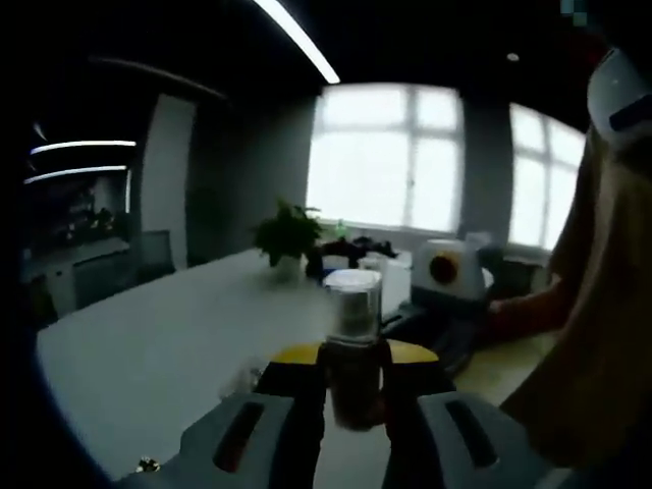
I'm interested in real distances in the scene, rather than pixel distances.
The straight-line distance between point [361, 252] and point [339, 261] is 1.5 ft.
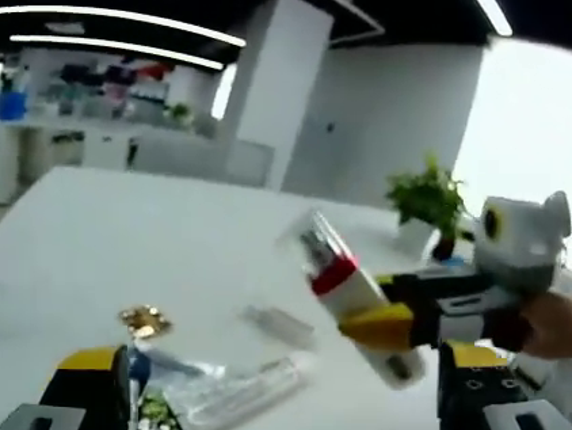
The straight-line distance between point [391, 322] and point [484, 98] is 8.8 ft.
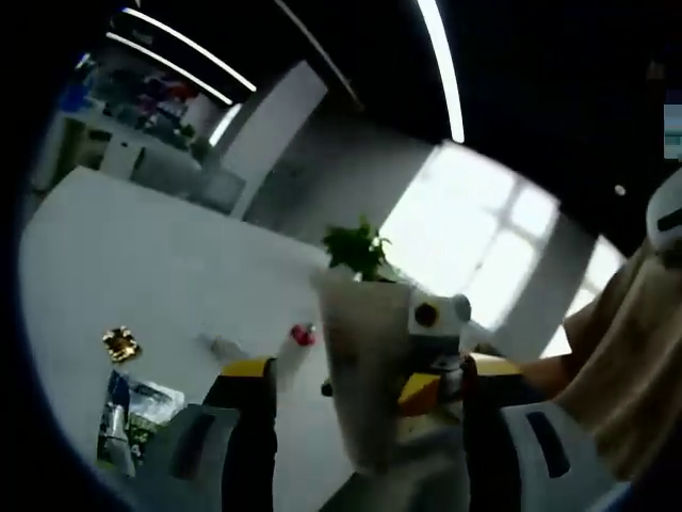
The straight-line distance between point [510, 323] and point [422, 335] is 7.5 ft.
